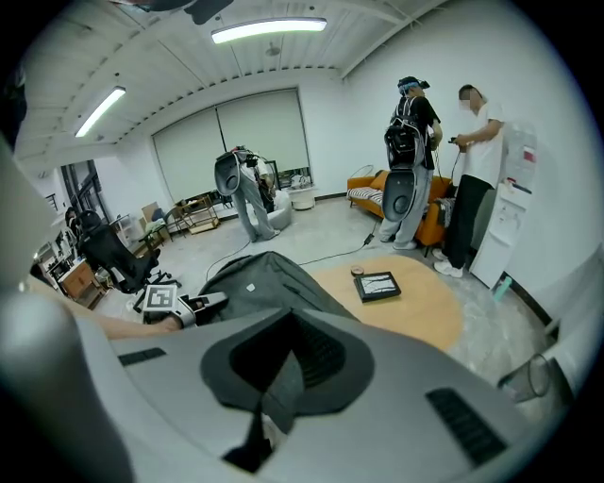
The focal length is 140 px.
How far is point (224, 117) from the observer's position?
2.13 metres

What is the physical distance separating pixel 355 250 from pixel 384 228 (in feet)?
1.31

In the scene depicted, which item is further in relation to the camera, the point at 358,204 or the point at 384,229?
the point at 358,204

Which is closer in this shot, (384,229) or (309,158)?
(384,229)

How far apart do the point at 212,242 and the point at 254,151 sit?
6.466 feet

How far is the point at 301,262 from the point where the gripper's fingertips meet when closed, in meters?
1.27

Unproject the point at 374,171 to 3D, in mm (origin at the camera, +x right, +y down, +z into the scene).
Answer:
(1426, -1285, 2262)

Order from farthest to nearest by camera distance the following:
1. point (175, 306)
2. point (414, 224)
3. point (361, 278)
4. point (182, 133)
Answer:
point (182, 133) > point (414, 224) > point (361, 278) > point (175, 306)

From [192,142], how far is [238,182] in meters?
2.32

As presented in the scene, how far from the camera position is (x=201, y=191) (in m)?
2.76

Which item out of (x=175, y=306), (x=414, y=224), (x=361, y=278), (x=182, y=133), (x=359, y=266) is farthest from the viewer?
(x=182, y=133)

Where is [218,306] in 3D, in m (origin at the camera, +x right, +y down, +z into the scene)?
(-0.193, 0.161, 0.314)

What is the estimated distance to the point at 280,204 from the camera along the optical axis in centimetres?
204.5

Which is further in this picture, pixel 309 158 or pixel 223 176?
pixel 309 158

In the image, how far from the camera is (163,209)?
263.5 centimetres

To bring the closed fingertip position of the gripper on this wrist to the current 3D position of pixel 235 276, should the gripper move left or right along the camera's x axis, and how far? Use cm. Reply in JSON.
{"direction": "left", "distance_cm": 16.1}

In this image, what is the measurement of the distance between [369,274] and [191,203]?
3177mm

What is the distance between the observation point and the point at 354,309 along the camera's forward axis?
438mm

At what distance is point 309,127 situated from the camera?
2.35 meters

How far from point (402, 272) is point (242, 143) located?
127.87 inches

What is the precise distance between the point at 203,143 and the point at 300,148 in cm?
203.6

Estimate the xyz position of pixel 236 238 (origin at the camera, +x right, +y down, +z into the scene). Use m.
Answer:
(-0.914, -0.052, 2.102)

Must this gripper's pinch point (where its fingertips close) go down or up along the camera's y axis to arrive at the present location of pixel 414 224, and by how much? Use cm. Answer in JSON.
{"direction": "up", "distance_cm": 20.8}

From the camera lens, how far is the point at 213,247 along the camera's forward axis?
197.7cm

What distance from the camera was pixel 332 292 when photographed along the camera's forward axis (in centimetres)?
52.1

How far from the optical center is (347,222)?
195.8 centimetres

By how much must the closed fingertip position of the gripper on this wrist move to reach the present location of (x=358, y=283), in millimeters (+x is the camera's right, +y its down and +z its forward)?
(245, 108, 403)
